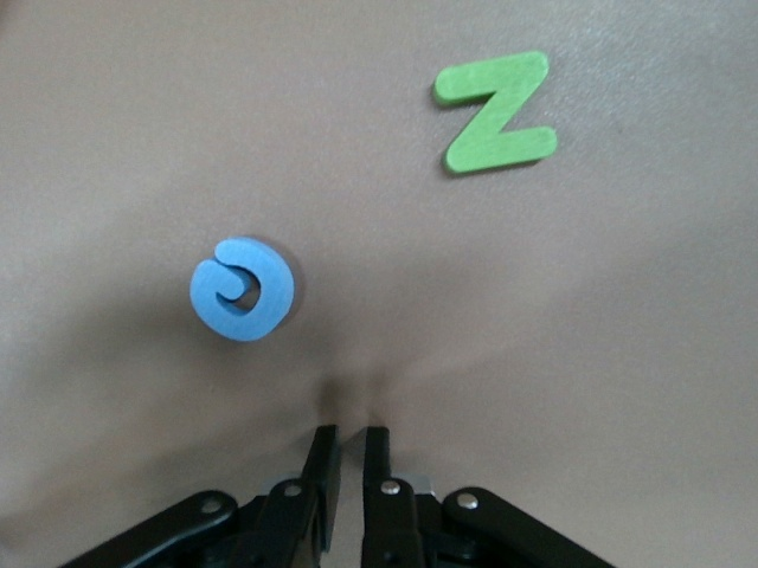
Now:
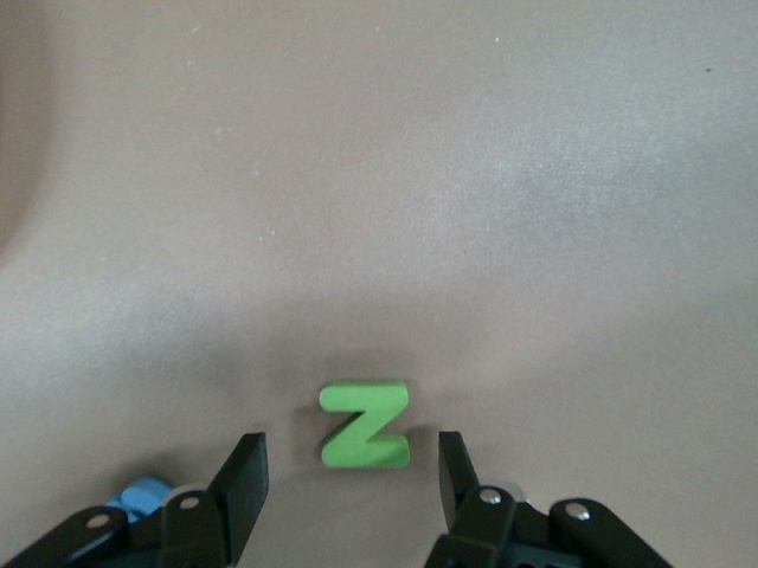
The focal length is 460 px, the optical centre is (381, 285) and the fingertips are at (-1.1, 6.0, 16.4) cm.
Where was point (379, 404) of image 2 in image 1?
[512, 78]
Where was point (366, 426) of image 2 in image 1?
[498, 111]
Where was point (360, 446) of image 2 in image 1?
[493, 138]
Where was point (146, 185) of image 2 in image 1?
out of view
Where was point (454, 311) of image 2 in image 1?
out of view
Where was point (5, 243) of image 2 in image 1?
out of view
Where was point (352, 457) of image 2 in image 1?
[484, 153]
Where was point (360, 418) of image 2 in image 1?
[490, 102]
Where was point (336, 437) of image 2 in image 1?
[463, 132]
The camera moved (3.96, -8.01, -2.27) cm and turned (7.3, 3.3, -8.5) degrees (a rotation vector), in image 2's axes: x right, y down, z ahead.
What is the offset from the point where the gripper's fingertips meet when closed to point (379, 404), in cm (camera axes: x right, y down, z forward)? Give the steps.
Match in image 1: (512, 78)
Lens distortion: small
Without the rotation = (512, 78) rotated by (-7.3, -3.3, 8.5) degrees = (502, 165)
Shift in y = 165 - 404 = -239 px
Pixels from centre = 165 - 285 = -120 px
Depth = (focal length · move down - pixels from centre · move ahead) / shift = (460 · (-8.01) - (-120) · (-2.27)) / (-239) = (-3684.6 - 272.4) / (-239) = -3957 / (-239) = 16.6 cm
Right of the camera = (x - centre x) · depth / focal length = (379 - 381) · 16.6 / 460 = -0.1 cm
Down from the camera = (y - centre y) · depth / focal length = (404 - 285) · 16.6 / 460 = 4.3 cm
Offset = (right, down, depth) - fingertips = (-0.1, 4.3, 16.6) - (-1.1, 6.0, 16.4) = (1.0, -1.7, 0.2) cm
Is that point where the fingertips would close? maybe
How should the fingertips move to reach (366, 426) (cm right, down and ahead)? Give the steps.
Match in image 1: (498, 111)
Lens distortion: small
Without the rotation = (498, 111) rotated by (-7.3, -3.3, 8.5) degrees = (485, 193)
Shift in y = 193 - 426 = -233 px
Pixels from centre = 193 - 285 = -92 px
Depth = (focal length · move down - pixels from centre · move ahead) / shift = (460 · (-8.01) - (-92) · (-2.27)) / (-233) = (-3684.6 - 208.84) / (-233) = -3893.44 / (-233) = 16.7 cm
Right of the camera = (x - centre x) · depth / focal length = (366 - 381) · 16.7 / 460 = -0.5 cm
Down from the camera = (y - centre y) · depth / focal length = (426 - 285) · 16.7 / 460 = 5.1 cm
Offset = (right, down, depth) - fingertips = (-0.5, 5.1, 16.7) - (-1.1, 6.0, 16.4) = (0.6, -0.9, 0.3) cm
Is that point where the fingertips would close? yes
